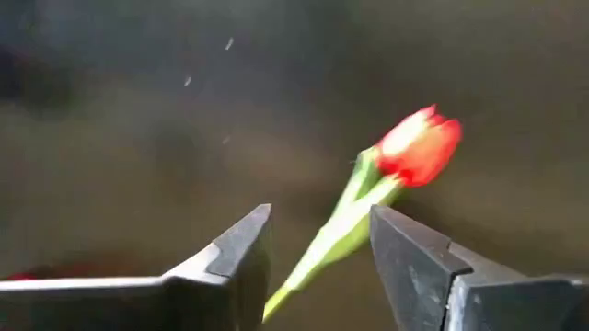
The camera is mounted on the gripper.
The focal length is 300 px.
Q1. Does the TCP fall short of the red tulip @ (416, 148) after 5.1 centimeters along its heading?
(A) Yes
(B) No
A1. A

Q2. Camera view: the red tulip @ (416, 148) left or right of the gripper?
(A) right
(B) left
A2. A

